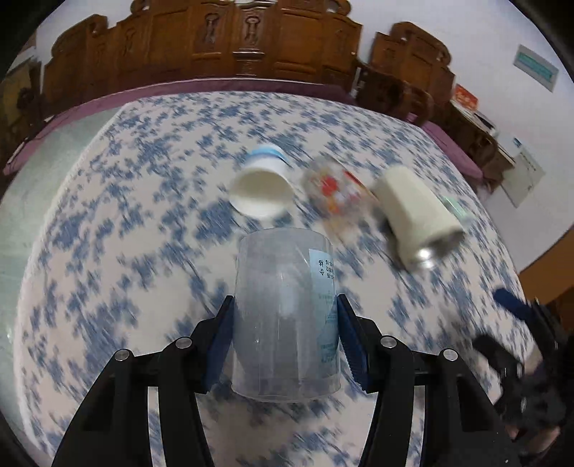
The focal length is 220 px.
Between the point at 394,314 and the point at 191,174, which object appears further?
the point at 191,174

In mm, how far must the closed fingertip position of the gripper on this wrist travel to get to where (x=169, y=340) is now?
127

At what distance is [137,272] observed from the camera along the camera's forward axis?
0.197 metres

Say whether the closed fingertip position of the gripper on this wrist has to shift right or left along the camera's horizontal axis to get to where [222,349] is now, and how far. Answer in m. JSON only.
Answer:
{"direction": "left", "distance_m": 0.029}

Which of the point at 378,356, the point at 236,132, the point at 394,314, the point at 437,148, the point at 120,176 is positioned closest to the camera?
the point at 378,356

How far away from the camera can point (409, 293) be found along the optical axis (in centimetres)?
24.2

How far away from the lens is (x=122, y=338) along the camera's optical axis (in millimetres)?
156

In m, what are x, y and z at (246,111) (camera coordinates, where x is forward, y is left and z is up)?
(0.421, 0.089, 0.295)

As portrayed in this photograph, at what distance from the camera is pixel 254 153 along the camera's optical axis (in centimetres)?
25.5

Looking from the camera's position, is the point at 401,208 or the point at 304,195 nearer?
the point at 401,208

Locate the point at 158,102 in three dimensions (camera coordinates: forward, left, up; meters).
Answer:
(0.414, 0.335, 0.367)

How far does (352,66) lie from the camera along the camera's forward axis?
0.901 meters

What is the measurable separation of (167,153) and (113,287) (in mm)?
235

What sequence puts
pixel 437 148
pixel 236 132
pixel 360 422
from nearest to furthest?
pixel 360 422 → pixel 236 132 → pixel 437 148

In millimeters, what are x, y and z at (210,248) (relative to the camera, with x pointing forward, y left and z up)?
(230, 83, -5)

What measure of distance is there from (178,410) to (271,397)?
4.6 centimetres

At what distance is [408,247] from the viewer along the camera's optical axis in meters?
0.225

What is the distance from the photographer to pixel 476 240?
13.25 inches

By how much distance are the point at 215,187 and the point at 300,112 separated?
322 mm

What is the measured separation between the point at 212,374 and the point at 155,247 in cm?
19.4

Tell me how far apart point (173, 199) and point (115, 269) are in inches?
4.62

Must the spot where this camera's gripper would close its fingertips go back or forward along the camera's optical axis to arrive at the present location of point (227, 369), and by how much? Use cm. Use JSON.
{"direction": "forward", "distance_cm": 3.6}

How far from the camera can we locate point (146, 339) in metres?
0.164

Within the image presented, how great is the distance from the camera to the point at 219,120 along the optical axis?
384mm

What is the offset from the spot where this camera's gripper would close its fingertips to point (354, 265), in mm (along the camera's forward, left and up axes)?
(120, -80, 10)

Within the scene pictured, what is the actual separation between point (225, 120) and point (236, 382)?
1.460 feet
